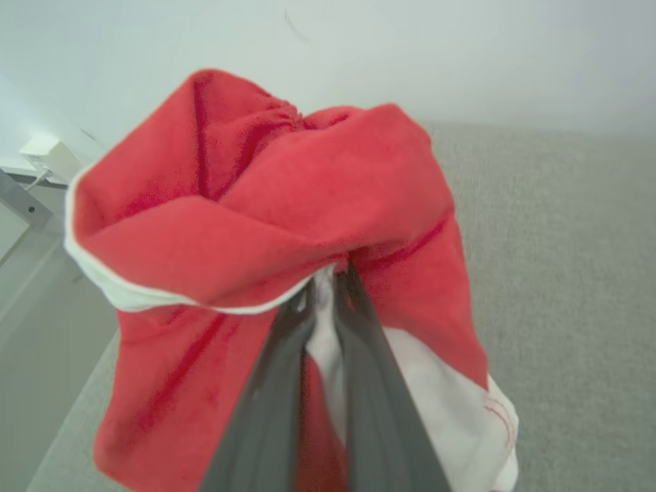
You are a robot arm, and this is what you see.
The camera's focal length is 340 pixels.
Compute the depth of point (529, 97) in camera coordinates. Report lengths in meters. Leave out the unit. 0.364
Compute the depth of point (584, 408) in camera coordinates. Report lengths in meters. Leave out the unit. 0.135
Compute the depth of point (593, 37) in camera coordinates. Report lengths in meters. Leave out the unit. 0.309
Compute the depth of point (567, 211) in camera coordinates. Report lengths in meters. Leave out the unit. 0.200
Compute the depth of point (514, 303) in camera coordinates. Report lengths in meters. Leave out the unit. 0.166
